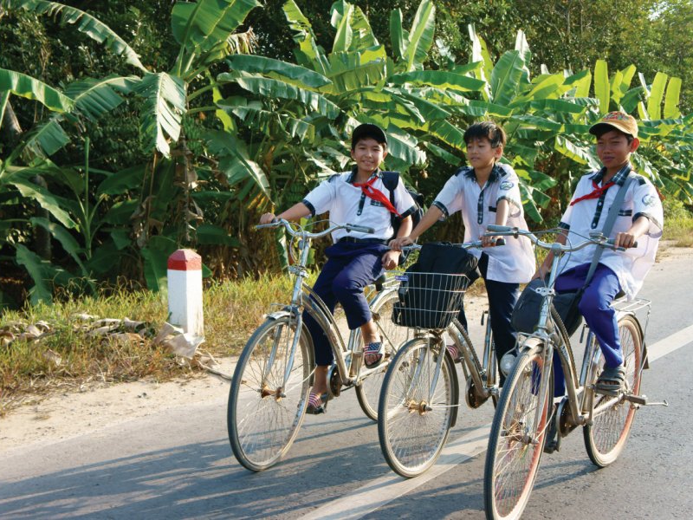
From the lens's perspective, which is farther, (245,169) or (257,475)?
(245,169)

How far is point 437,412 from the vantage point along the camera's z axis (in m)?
4.26

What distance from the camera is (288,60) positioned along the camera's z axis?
13.9m

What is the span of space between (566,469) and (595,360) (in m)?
0.62

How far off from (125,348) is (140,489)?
2.17m

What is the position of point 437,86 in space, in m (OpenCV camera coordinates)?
(1.20, -2.30, 10.73)

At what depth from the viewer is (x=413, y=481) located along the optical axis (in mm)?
4127

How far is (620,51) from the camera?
22.0 meters

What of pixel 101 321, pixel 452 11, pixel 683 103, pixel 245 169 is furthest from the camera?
pixel 683 103

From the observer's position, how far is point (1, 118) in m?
8.66

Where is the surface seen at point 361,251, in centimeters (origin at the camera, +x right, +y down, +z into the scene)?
(9, -5, 462)

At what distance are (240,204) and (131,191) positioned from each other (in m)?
1.93

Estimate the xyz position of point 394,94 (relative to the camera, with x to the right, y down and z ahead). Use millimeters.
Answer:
(583, -2002, 9824)

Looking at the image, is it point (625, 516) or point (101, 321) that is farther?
point (101, 321)

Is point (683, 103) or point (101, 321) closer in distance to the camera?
point (101, 321)

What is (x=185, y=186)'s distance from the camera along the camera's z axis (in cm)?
898

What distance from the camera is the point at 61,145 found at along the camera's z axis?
8052 mm

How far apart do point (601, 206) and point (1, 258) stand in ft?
26.2

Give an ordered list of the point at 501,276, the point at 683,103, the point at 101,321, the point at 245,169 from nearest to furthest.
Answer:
the point at 501,276, the point at 101,321, the point at 245,169, the point at 683,103

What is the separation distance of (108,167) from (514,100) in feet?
19.2

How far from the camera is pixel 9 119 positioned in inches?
375

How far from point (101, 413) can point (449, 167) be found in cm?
897

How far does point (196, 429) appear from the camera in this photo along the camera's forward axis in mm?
4916
